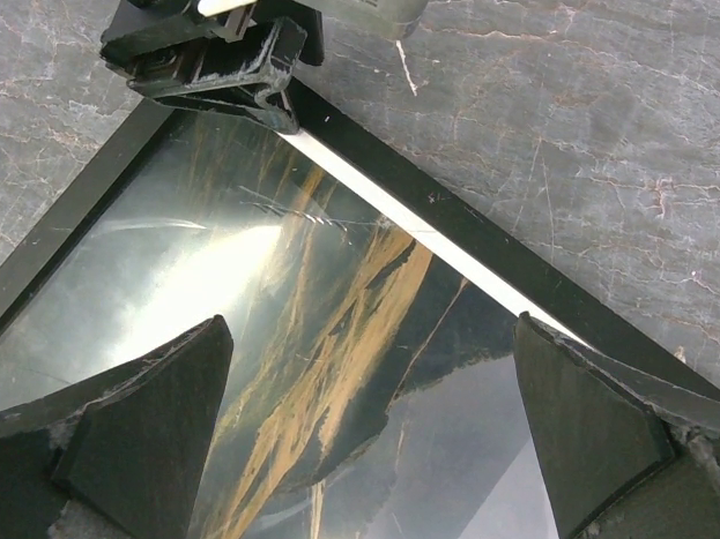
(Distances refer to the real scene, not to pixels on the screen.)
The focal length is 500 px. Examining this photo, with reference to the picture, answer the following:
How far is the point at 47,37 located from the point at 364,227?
243 millimetres

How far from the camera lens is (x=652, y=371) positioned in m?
0.24

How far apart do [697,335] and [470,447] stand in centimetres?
13.1

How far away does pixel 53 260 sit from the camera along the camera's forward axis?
286 millimetres

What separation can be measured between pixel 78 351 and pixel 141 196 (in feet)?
0.31

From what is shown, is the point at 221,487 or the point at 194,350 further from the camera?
the point at 221,487

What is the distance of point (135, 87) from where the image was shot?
0.709 feet

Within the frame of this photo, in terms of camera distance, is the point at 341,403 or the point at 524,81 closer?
the point at 341,403

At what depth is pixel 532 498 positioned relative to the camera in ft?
0.81

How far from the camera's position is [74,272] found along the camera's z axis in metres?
0.29

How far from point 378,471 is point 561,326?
0.390 feet

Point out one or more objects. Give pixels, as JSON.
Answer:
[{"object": "glass", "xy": [338, 305]}]

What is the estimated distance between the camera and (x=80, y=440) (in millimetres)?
75

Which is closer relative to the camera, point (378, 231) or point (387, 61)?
point (378, 231)

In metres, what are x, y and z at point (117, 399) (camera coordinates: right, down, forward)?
(-0.042, 0.023, 0.087)

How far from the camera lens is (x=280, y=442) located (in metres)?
0.26

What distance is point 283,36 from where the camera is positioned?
0.542 ft

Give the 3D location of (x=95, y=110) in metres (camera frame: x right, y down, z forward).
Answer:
(-0.163, -0.098, 0.311)
